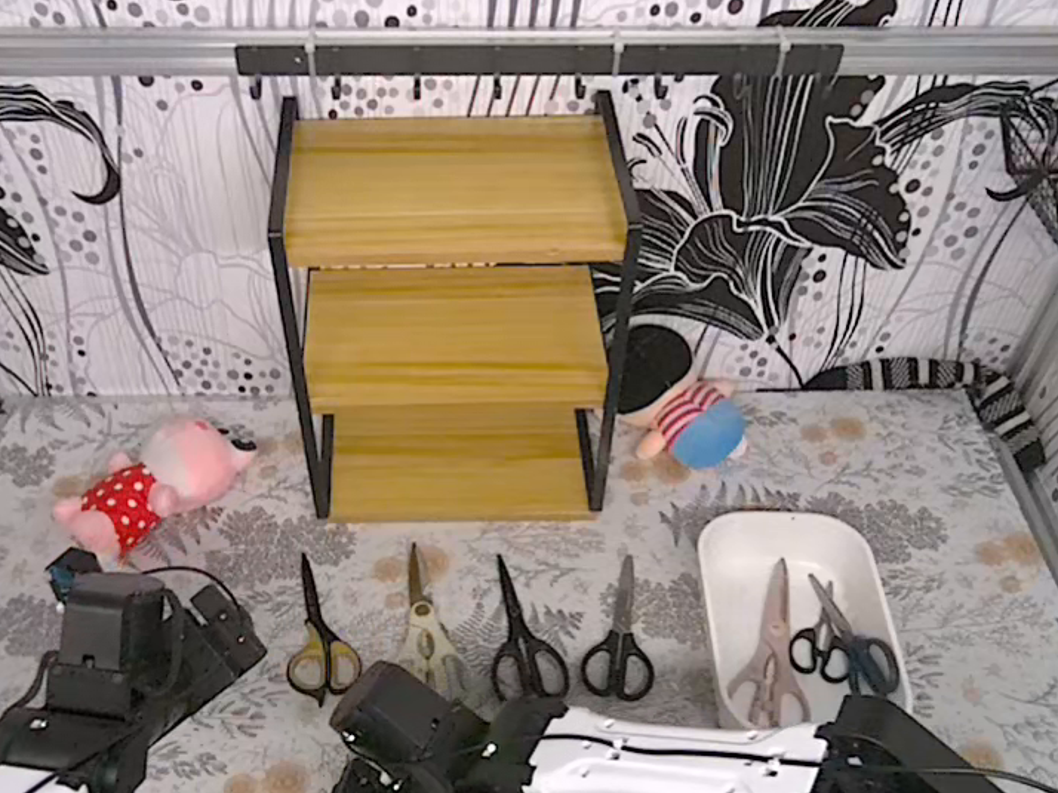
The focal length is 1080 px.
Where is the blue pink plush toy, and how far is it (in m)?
(701, 427), 1.138 m
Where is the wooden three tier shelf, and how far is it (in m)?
(452, 282), 1.134 m
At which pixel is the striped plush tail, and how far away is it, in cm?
(993, 390), 123.4 cm
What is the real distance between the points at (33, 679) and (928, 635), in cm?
80.8
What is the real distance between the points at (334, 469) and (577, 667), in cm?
34.4
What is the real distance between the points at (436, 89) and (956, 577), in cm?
69.5
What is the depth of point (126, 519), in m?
1.058
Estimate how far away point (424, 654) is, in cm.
102.0
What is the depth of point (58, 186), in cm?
105.8
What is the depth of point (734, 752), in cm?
55.6
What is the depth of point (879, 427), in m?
1.217
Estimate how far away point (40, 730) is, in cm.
60.7
